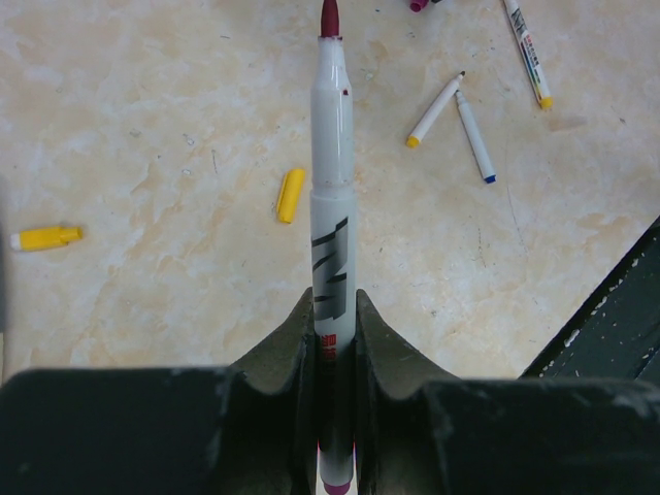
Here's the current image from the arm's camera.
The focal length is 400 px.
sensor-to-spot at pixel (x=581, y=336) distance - 333 mm
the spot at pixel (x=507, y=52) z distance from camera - 363 mm
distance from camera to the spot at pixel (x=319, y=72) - 73 mm
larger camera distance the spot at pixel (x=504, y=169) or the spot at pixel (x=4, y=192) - the spot at pixel (x=504, y=169)
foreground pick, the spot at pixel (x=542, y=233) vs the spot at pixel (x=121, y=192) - the spot at pixel (x=121, y=192)
